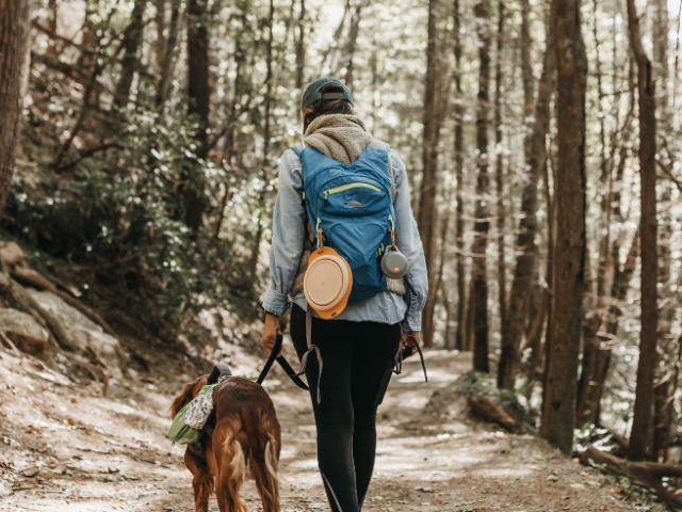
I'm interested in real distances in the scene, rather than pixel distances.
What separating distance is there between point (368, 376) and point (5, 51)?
586 cm

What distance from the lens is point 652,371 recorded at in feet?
27.8

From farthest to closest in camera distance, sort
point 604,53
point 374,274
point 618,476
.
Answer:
point 604,53 > point 618,476 > point 374,274

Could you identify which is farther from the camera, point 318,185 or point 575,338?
point 575,338

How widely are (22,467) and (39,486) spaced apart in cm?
37

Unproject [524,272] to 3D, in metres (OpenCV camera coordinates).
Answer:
(3.76, 0.34, 13.02)

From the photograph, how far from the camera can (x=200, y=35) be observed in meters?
13.5

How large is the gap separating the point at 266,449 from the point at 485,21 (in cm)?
1153

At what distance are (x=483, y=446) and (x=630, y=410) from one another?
1077 centimetres

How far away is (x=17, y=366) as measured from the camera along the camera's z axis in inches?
252

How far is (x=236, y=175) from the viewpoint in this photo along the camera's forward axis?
12.1m

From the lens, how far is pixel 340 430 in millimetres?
2854

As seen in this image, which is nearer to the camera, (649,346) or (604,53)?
(649,346)

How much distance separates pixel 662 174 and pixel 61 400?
10746mm

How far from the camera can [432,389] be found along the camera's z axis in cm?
1262

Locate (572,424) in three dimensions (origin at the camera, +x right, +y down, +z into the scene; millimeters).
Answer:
(2636, 1909, 7236)

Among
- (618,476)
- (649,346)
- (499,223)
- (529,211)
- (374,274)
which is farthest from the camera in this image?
(499,223)

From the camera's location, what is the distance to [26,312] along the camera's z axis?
7.41 m

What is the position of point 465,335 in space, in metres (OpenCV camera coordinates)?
(5.02, 3.21, 25.77)

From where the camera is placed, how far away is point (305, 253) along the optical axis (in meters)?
3.00

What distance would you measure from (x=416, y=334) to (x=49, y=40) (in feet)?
41.1

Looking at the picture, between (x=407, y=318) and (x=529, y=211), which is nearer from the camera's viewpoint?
(x=407, y=318)

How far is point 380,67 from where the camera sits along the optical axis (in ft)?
101
